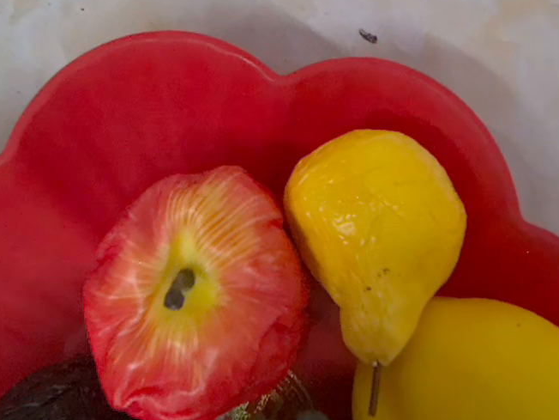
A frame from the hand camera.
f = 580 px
What's the depth of pixel (503, 290) in this frame?
A) 19.7 cm B) 31.0 cm
A)
I need to know which of pixel (75, 157) and pixel (546, 76) is farther from the camera.
A) pixel (546, 76) B) pixel (75, 157)
A)
Measure pixel (503, 290) to pixel (163, 83), straight line.
A) 21.8 cm B) 61.6 cm C) 36.6 cm D) 12.9 cm
D)
how about pixel (289, 152), is it farther than 9 cm from the camera
A) Yes B) No
A)
distance from pixel (546, 76) to pixel (75, 157)?
A) 19.3 cm B) 10.7 cm C) 5.9 cm D) 34.9 cm
A)
